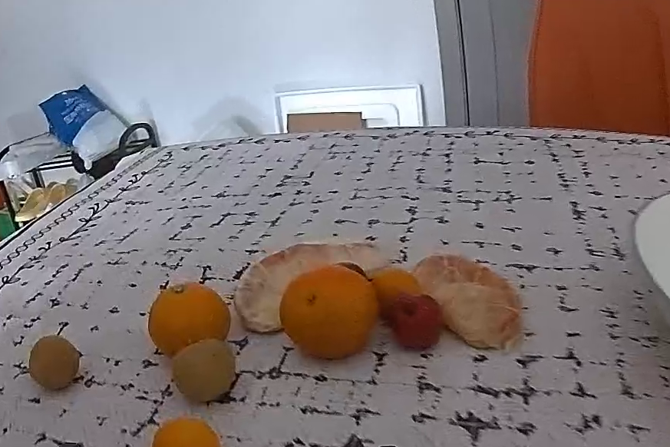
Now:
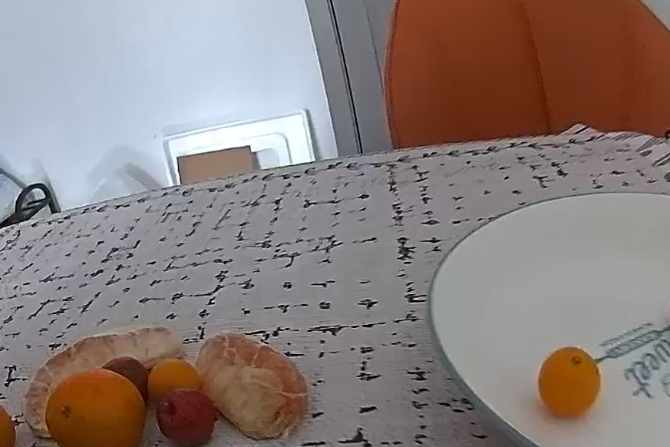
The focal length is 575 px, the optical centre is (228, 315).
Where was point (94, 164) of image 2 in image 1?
[202, 112]
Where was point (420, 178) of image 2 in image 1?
[577, 155]
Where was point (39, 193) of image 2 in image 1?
[143, 133]
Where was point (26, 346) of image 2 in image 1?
[218, 250]
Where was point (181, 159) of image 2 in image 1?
[291, 116]
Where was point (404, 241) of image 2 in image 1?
[575, 204]
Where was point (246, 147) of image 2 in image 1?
[357, 113]
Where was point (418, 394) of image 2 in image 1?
[612, 328]
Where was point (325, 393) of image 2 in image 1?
[532, 318]
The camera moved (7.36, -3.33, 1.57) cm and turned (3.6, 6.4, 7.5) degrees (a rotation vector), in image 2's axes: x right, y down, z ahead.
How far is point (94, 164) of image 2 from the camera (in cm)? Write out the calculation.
Match in image 1: (202, 112)
Lens distortion: too large to triangulate
Depth by eye ≈ 188.5 cm
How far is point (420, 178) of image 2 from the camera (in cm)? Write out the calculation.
Match in image 1: (577, 155)
Lens distortion: too large to triangulate
Depth by eye ≈ 41.0 cm
